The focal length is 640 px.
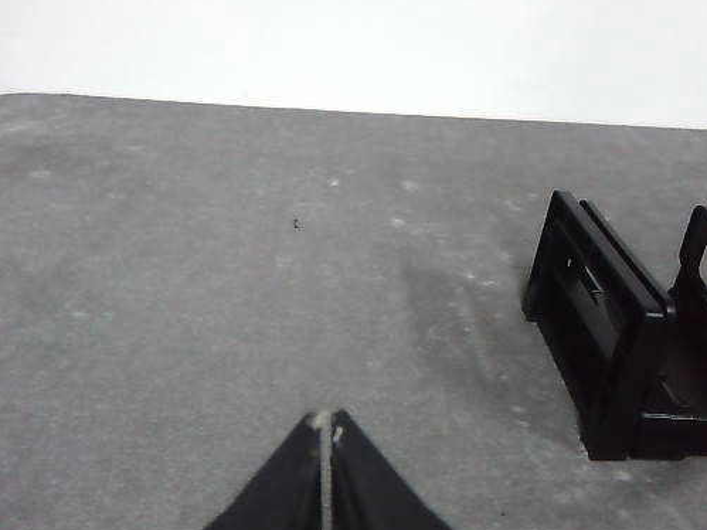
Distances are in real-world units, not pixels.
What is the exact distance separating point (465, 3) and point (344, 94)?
15.2 centimetres

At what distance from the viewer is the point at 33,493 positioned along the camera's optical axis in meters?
0.251

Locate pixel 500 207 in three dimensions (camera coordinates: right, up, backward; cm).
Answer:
(11.9, 4.6, -52.7)

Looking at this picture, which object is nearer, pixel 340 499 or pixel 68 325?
pixel 340 499

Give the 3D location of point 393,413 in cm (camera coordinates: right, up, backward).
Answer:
(1.9, -7.1, -30.8)

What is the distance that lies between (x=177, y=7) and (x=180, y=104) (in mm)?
98

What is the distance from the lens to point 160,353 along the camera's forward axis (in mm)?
332

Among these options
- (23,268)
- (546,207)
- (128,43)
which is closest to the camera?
(23,268)

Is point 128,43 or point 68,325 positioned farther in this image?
point 128,43

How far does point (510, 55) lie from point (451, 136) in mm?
115

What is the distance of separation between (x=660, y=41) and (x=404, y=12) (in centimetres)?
27.3

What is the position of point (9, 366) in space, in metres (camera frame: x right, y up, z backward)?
(-0.172, -0.051, -0.315)

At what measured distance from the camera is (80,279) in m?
0.388

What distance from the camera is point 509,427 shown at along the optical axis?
0.307m

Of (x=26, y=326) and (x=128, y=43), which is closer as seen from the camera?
(x=26, y=326)

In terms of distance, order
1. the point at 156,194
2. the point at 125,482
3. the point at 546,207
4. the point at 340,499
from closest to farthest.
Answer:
the point at 340,499
the point at 125,482
the point at 156,194
the point at 546,207

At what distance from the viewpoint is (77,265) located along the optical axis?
0.401m

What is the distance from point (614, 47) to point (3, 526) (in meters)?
0.699

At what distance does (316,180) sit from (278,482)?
0.466 metres

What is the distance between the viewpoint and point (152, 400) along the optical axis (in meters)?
0.302

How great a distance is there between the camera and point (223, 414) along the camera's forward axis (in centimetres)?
29.7

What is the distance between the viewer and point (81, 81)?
693mm

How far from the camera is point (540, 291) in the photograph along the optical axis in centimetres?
37.7
